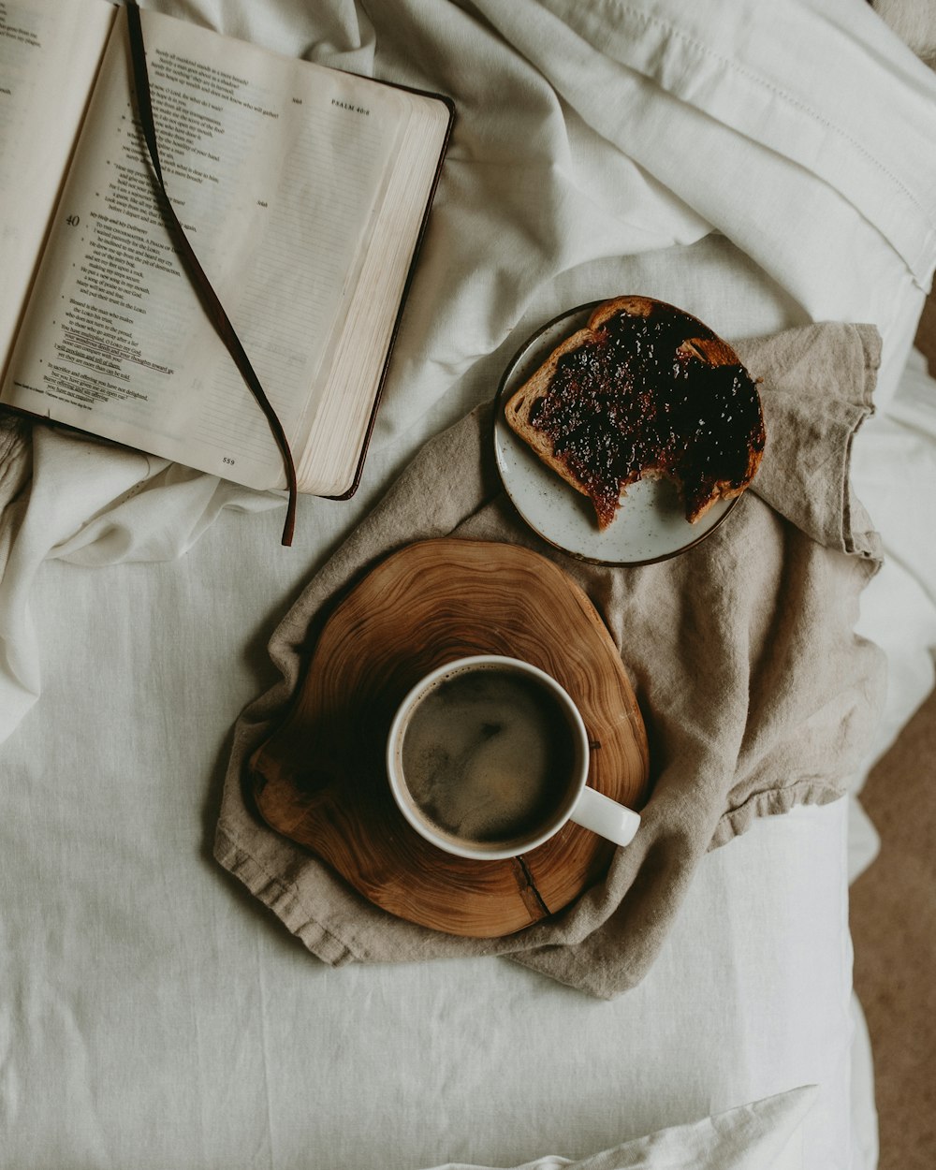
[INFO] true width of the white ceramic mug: 3.7in.
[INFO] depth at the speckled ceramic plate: 26.8in.
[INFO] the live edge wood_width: 7.4in.
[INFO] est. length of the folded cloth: 15.8in.
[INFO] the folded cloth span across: 9.6in.
